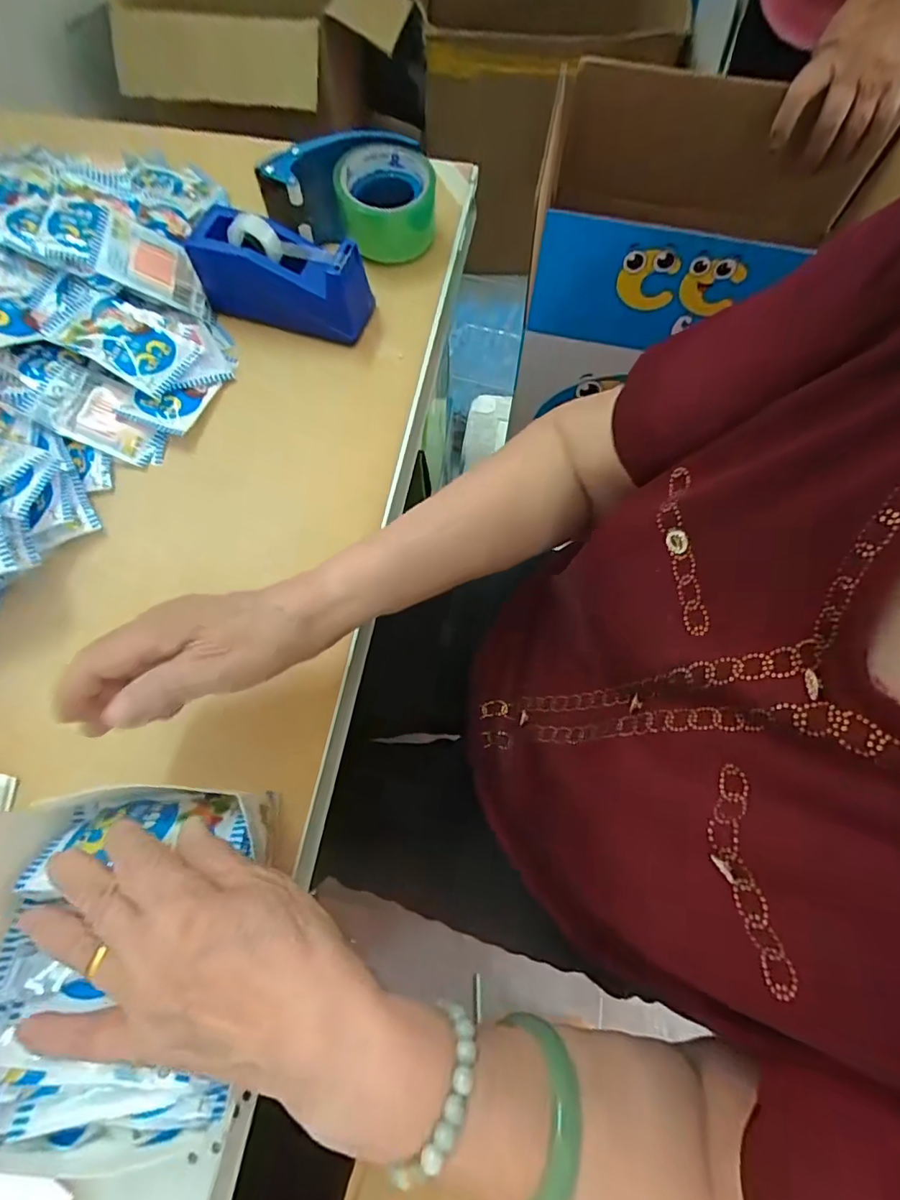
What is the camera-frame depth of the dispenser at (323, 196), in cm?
49.5
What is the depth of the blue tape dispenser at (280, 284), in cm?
46.3
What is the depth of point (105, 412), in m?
0.427
